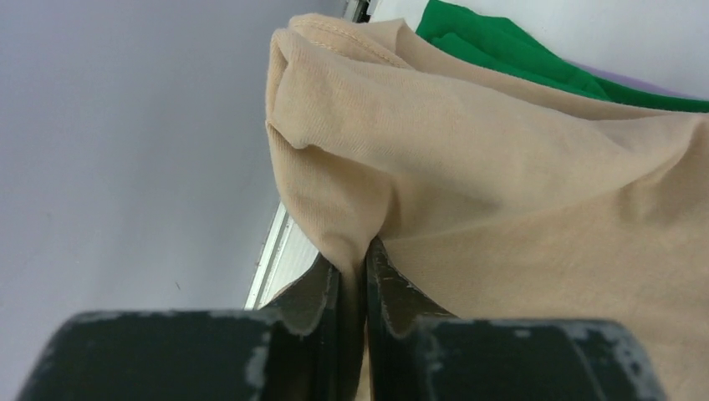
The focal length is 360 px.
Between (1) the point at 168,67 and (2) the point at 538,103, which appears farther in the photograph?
(1) the point at 168,67

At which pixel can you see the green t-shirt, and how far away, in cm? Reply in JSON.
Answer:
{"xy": [502, 52], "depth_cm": 20.6}

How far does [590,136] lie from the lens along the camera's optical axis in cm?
14.9

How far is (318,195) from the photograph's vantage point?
0.121 m

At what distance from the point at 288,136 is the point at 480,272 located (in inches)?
4.21

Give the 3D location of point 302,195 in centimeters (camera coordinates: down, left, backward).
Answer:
(-0.2, 1.9, -11.9)

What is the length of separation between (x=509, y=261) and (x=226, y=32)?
8.22 inches

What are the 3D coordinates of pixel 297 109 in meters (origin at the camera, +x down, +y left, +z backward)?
(-0.030, 0.021, -0.118)

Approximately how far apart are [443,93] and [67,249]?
0.690ft

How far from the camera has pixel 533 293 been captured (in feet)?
0.532

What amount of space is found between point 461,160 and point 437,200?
2.3cm

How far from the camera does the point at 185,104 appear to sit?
0.216 metres

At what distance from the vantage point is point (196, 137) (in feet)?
0.762

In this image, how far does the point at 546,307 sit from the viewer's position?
16.0 centimetres

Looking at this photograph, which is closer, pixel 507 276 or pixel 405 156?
pixel 405 156

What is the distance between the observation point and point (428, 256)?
169mm

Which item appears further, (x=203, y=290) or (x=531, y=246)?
(x=203, y=290)

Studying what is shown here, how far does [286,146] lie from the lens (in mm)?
122

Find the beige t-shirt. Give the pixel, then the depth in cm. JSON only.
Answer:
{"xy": [518, 217], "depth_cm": 16.1}
